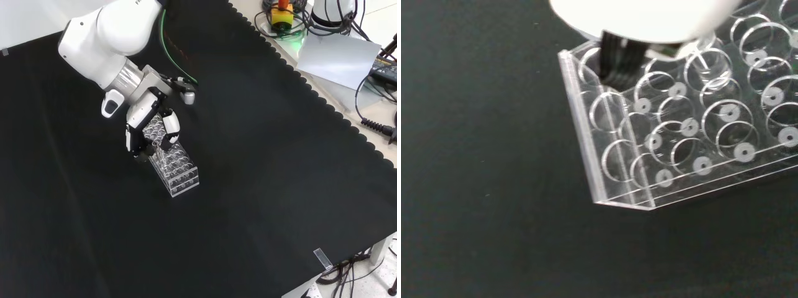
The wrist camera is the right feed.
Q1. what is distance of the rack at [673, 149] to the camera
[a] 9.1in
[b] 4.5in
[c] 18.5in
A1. [a] 9.1in

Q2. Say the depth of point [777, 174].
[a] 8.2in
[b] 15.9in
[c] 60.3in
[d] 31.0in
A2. [a] 8.2in

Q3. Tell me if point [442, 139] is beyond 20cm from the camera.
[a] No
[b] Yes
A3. [b] Yes

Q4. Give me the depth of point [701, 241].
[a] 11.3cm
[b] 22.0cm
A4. [b] 22.0cm

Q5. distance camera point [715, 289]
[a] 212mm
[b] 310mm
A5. [a] 212mm

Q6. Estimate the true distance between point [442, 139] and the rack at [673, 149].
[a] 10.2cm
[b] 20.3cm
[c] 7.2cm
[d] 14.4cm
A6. [b] 20.3cm

